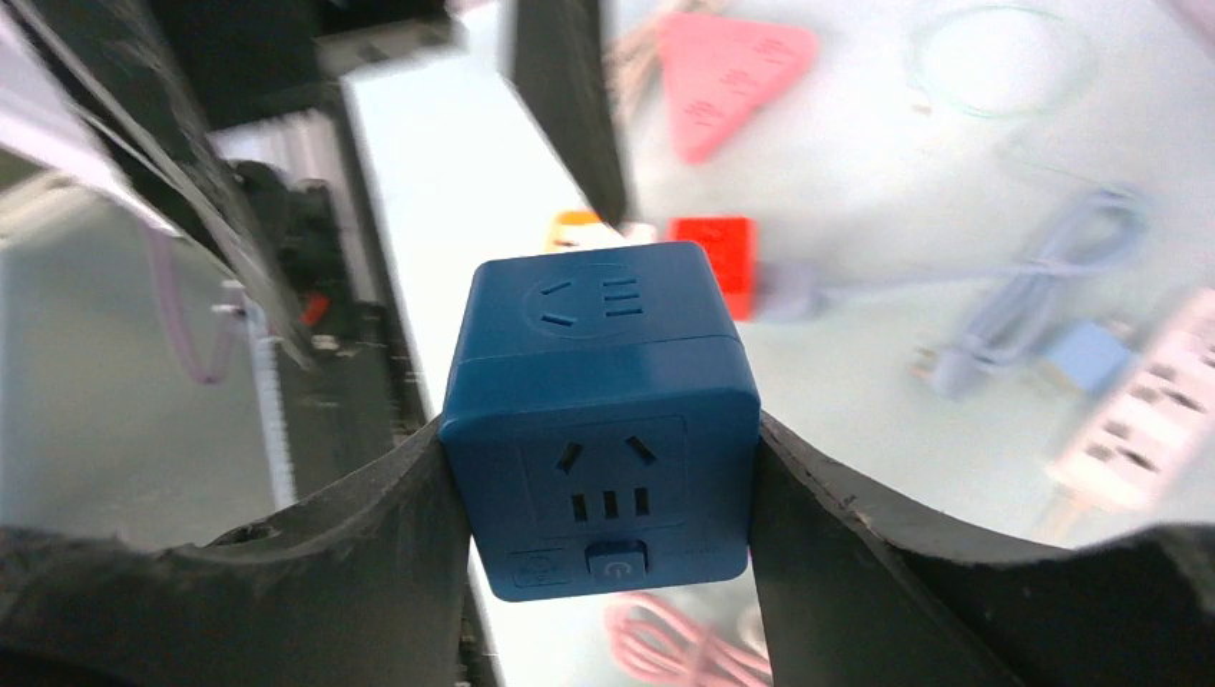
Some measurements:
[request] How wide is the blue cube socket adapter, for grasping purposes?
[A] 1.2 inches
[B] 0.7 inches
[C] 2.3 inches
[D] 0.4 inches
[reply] [C] 2.3 inches
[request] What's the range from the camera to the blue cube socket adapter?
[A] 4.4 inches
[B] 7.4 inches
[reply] [A] 4.4 inches
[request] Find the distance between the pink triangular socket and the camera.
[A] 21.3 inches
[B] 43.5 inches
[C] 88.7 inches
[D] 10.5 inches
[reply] [A] 21.3 inches
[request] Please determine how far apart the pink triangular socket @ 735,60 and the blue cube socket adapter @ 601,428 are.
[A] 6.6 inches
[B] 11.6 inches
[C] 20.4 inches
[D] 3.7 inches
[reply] [C] 20.4 inches
